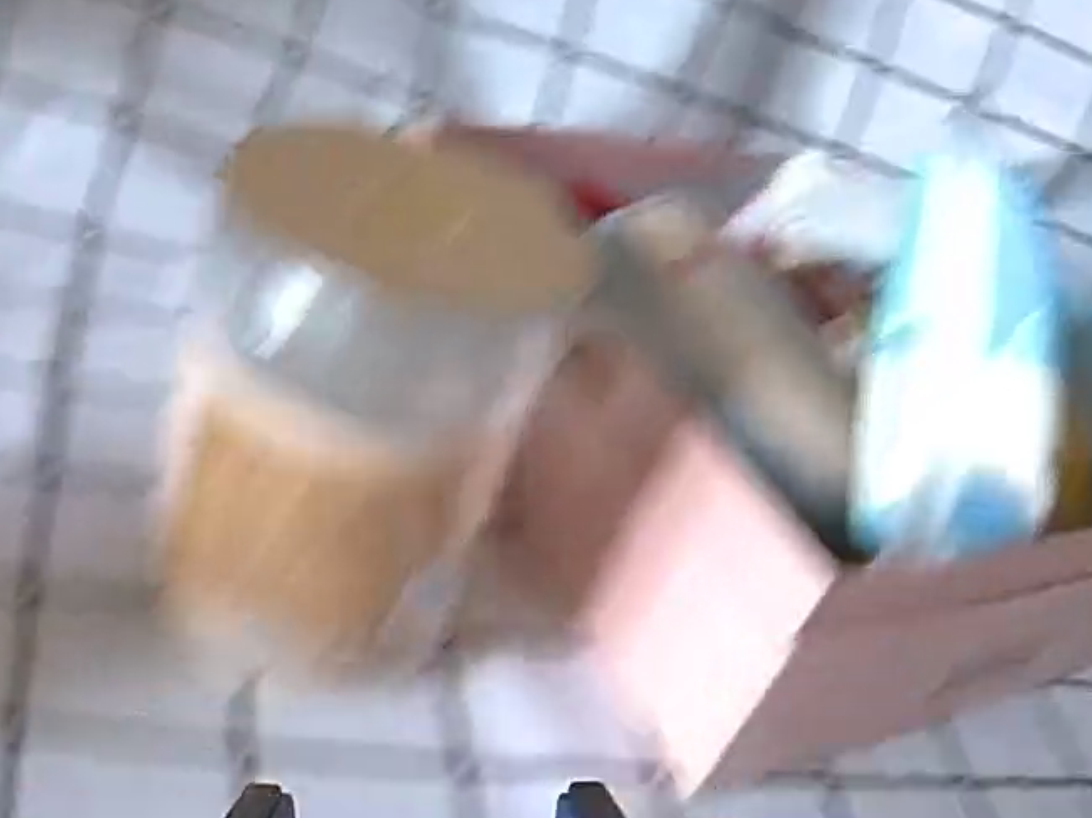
Taking depth into account, the jar near <383, 297> and the pink box near <765, 654> are 11 centimetres apart.
Between the pink box near <765, 654> and the jar near <383, 297>, the nearer to the camera turns out to be the jar.
The object referred to as the jar near <383, 297> is roughly 11 centimetres long.
The width of the jar near <383, 297> is 7 centimetres.
